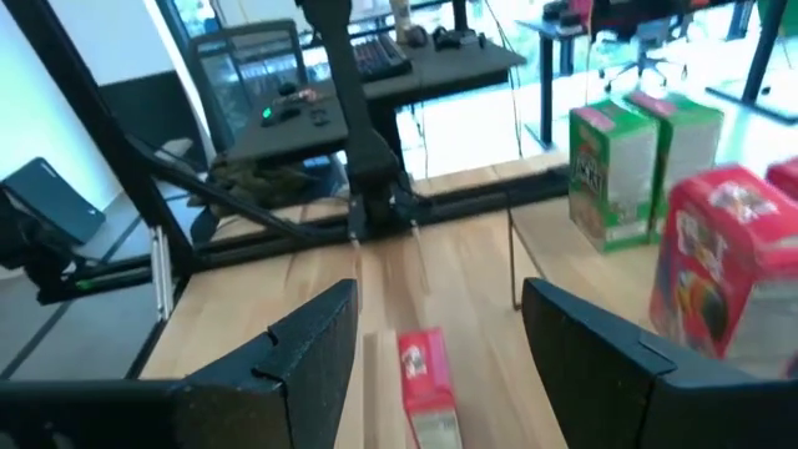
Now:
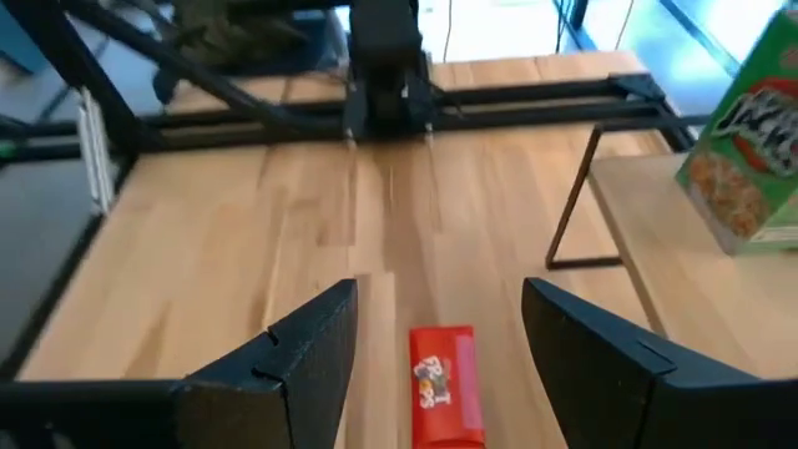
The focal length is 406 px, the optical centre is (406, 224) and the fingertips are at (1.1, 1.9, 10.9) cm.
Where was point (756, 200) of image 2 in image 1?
[597, 214]
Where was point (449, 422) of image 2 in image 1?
[426, 385]
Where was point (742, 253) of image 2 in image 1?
[610, 252]
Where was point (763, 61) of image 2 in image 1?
[575, 137]
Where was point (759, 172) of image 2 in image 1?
[593, 197]
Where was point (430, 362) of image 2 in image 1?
[412, 350]
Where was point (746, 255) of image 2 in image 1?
[612, 252]
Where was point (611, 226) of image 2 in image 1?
[529, 254]
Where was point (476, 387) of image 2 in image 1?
[444, 362]
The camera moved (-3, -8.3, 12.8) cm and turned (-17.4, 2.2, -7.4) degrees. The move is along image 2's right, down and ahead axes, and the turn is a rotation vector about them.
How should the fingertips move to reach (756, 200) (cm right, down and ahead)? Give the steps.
Same point in image 1: (597, 214)
Lens distortion: small
Corrected for the turn = (597, 214) rotated by (17.4, -2.2, 7.4) degrees = (594, 113)
Disparity in x = 594 - 756 = -162 px
Pixels from centre = 594 - 406 = 188 px
Depth = (focal length * move right - pixels from centre * move ahead) / disparity = (406 * (-3) - 188 * 12.8) / (-162) = (-1218 - 2406.4) / (-162) = -3624.4 / (-162) = 22.4 cm
Right of the camera: about 19.5 cm
Down from the camera: about -1.4 cm
Offset = (right, down, depth) - fingertips = (19.5, -1.4, 22.4) - (1.1, 1.9, 10.9) = (18.4, -3.3, 11.5) cm
If I closed now, would that point be between the fingertips? no
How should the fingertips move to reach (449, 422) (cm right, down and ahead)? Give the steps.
Same point in image 1: (426, 385)
Lens distortion: small
Corrected for the turn = (426, 385) rotated by (17.4, -2.2, 7.4) degrees = (398, 254)
Disparity in y = 254 - 422 = -168 px
Pixels from centre = 254 - 224 = 30 px
Depth = (focal length * move down - pixels from centre * move ahead) / disparity = (406 * (-8.3) - 30 * 12.8) / (-168) = (-3369.8 - 384) / (-168) = -3753.8 / (-168) = 22.3 cm
Right of the camera = (x - centre x) * depth / focal length = (449 - 406) * 22.3 / 406 = 2.4 cm
Down from the camera = (y - centre y) * depth / focal length = (422 - 224) * 22.3 / 406 = 10.9 cm
Offset = (right, down, depth) - fingertips = (2.4, 10.9, 22.3) - (1.1, 1.9, 10.9) = (1.3, 9.0, 11.4) cm
If I closed now, would that point be between the fingertips? no
